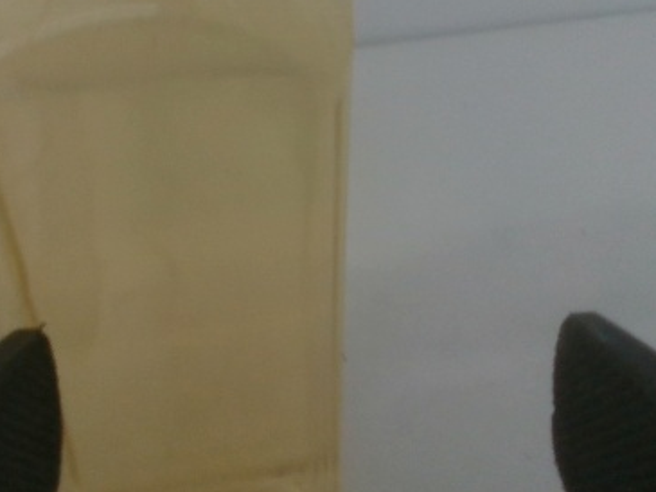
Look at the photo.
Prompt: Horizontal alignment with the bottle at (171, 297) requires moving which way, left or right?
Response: Left.

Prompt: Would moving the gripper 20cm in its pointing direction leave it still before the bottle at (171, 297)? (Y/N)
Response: N.

